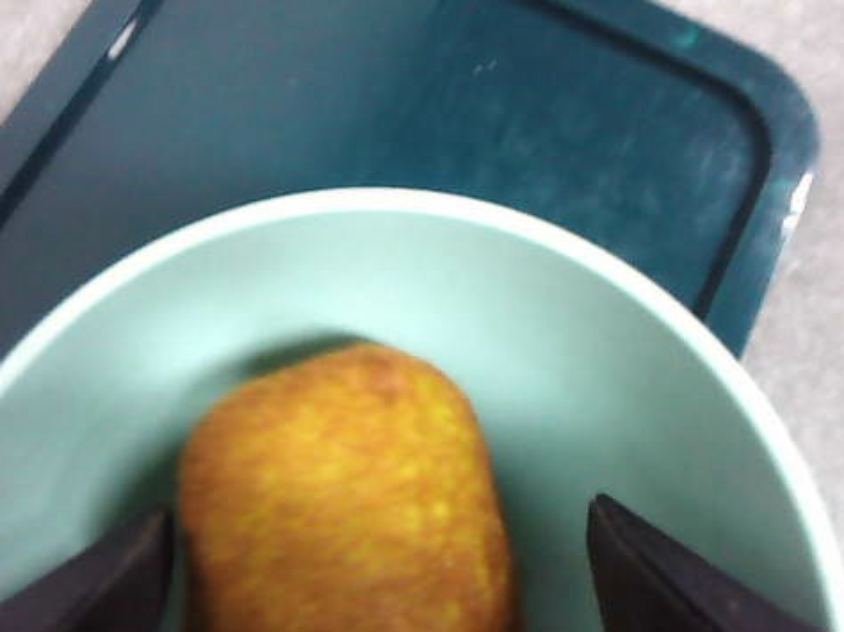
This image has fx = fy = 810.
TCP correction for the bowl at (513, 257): right by 1.9 centimetres; up by 3.7 centimetres
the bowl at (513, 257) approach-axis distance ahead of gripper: 1.7 centimetres
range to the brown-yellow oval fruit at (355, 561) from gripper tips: 1.2 centimetres
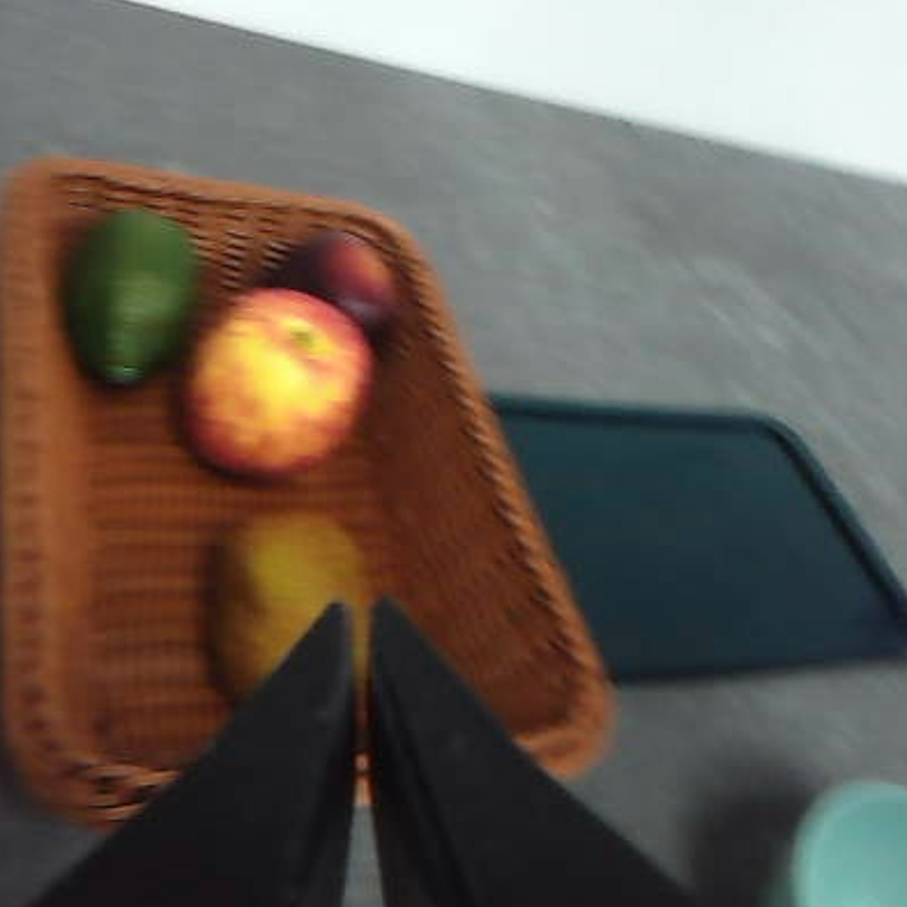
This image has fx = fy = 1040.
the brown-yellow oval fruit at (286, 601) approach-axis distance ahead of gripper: 18.9 centimetres
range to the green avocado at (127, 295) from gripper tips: 30.9 centimetres
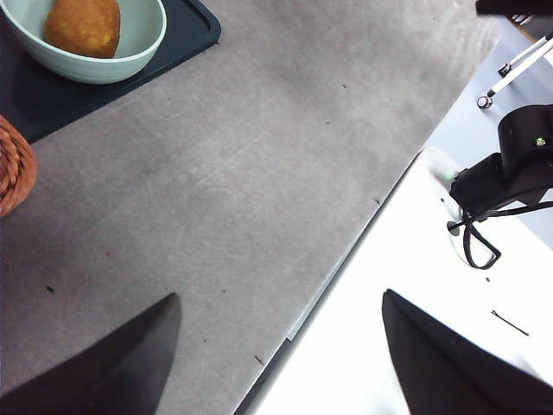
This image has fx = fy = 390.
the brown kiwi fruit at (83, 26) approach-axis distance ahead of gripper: 23.6 centimetres
